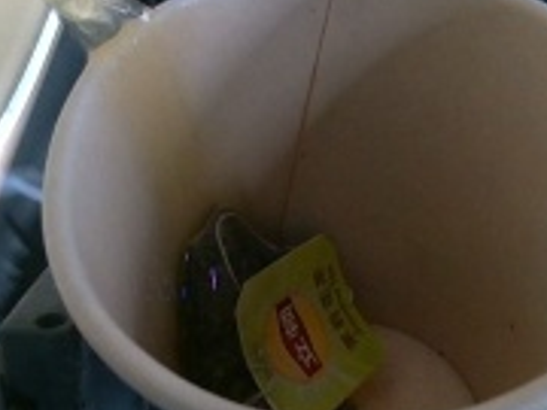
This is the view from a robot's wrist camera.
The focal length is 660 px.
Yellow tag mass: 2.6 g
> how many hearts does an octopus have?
An octopus has three hearts.
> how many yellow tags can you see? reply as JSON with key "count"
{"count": 1}
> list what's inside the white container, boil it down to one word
Teabag
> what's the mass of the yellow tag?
2.6 g
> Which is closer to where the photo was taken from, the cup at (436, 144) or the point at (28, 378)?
point at (28, 378)
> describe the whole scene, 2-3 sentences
The view looks down into a white cup holding a dark tea bag with a yellow-green Lipton tag. A thin brownish line runs down the cup's inner wall. Some clear, shiny material and dark blue shapes are visible outside the rim at the left.
